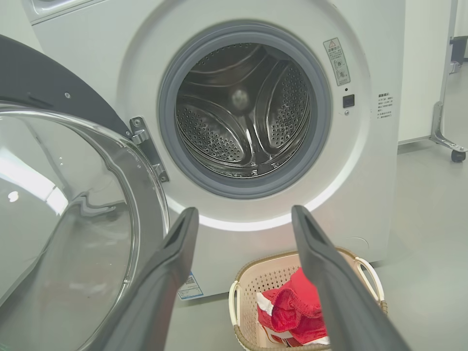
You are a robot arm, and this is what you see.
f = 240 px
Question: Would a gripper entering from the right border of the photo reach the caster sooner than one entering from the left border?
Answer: Yes.

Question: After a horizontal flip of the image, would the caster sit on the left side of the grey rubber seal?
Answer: Yes.

